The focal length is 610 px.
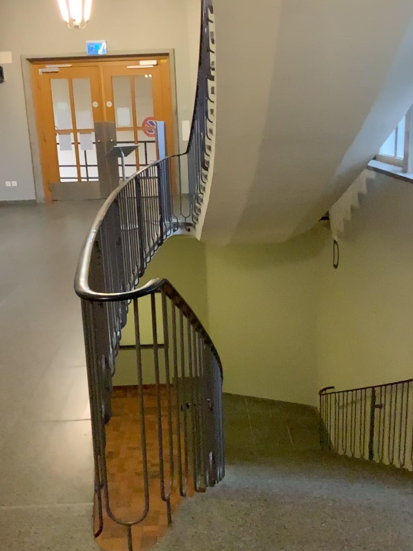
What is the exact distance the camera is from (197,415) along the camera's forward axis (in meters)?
3.15

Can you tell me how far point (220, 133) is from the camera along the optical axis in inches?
189

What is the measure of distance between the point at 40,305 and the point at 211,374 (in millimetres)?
1961

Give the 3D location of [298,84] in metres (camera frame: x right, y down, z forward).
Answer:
(0.64, -1.32, 4.24)

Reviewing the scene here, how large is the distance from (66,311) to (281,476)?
2.07 metres

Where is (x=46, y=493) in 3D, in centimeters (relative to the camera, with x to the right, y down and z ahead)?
(-63, 85, 241)

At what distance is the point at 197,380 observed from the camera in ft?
10.3

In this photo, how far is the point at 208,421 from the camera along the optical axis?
3.20m

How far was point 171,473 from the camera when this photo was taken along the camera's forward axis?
7.27ft

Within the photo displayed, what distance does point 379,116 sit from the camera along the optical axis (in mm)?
4862

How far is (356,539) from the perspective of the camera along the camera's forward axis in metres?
2.09

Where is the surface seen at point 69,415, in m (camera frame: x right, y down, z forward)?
(-0.68, 0.69, 3.03)

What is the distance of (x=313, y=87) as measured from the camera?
4275 mm

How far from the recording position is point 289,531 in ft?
7.02
